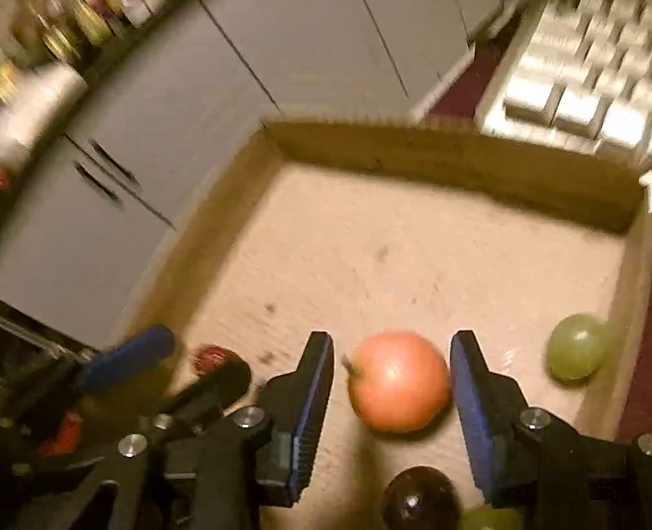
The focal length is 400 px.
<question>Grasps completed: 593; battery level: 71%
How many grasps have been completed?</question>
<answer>A total of 593 grasps have been completed.</answer>
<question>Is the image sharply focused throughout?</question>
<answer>No, the image is somewhat soft, and the background at the upper left is noticeably blurred.</answer>
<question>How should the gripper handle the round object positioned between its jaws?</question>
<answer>It should close slowly and apply only gentle pressure so that the object is not bruised or crushed.</answer>
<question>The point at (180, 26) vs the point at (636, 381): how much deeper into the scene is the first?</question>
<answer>Roughly 56.0 centimeters.</answer>
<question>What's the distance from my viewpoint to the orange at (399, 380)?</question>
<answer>Roughly 12.1 centimeters.</answer>
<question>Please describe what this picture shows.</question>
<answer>The picture shows a black gripper with its jaws on either side of a round orange-red fruit in a shallow cardboard tray, with other small round items nearby and part of a keyboard and grey cabinets in the background.</answer>
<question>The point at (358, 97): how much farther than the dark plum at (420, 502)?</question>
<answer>Roughly 94.8 centimeters.</answer>
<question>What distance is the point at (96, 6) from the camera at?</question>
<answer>Roughly 71.2 centimeters.</answer>
